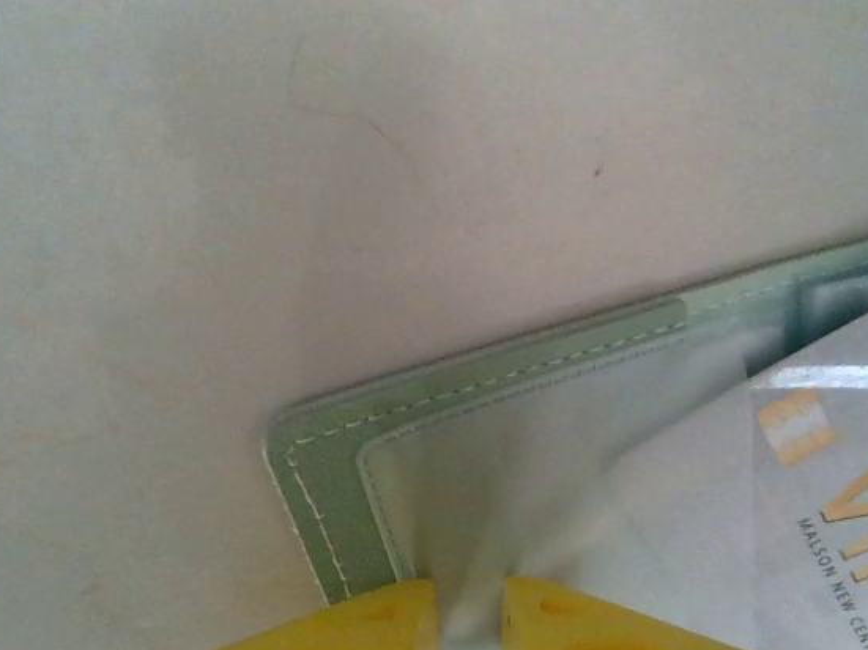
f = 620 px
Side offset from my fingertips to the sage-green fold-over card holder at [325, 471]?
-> Left 0.02 m.
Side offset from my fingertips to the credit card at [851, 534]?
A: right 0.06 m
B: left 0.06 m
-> A: right 0.06 m
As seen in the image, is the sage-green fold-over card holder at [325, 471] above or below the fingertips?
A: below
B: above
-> B: above
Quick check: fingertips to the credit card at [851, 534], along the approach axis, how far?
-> 0.01 m.
